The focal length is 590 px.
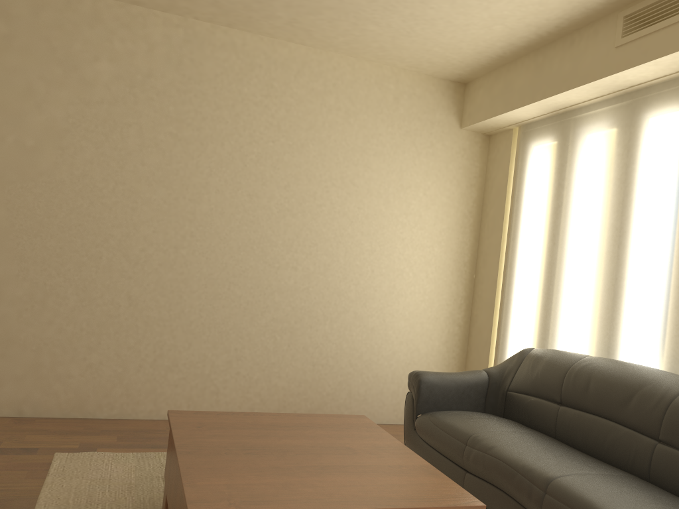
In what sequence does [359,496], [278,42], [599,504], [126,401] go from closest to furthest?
[359,496] → [599,504] → [126,401] → [278,42]

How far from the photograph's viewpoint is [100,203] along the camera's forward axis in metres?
4.21

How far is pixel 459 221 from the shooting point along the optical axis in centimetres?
517

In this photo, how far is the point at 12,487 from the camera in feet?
9.62

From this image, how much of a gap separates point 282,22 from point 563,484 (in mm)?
3491

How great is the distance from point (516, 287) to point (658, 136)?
5.14 ft

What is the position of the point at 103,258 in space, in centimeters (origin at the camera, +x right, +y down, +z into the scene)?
(-170, 3, 422)

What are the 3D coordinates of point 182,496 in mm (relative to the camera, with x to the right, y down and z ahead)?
(-566, 869, 2113)

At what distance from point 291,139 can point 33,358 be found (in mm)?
2459

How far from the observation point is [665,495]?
2519 millimetres

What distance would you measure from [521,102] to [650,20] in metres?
1.03

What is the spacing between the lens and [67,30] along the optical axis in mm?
4125

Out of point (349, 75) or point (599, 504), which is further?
point (349, 75)

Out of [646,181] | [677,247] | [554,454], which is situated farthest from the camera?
[646,181]

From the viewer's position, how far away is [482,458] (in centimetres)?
303

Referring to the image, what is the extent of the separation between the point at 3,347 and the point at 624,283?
4.10 m

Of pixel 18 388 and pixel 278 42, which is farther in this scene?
pixel 278 42

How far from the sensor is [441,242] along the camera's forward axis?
512cm

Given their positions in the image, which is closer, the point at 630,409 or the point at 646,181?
the point at 630,409

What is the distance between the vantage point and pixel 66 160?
4.13m

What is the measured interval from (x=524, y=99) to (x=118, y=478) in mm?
3665

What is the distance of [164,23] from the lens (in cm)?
434

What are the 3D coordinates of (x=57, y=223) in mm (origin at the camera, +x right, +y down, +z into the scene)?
(-1978, -221, 4123)
